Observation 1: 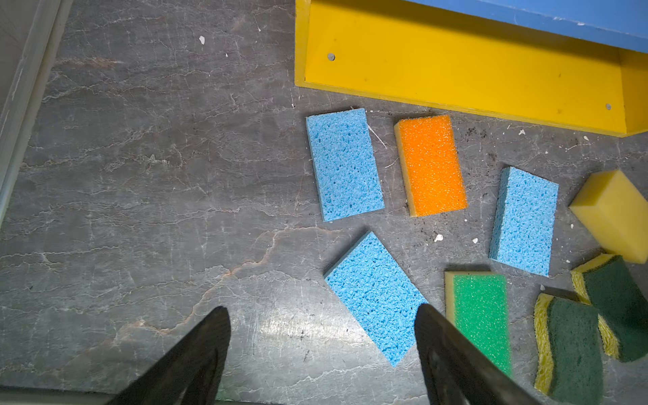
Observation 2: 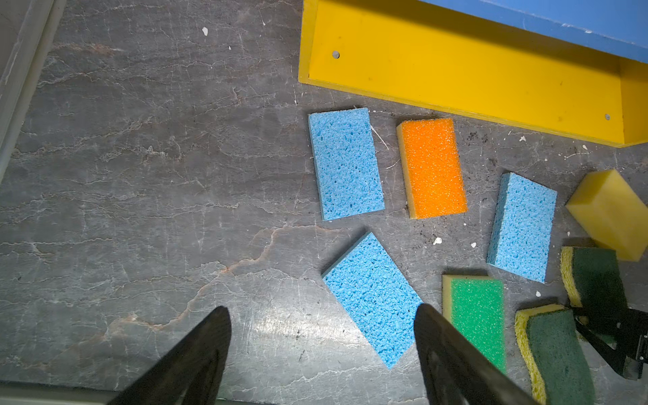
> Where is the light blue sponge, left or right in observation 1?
right
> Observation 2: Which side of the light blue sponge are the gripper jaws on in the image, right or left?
left
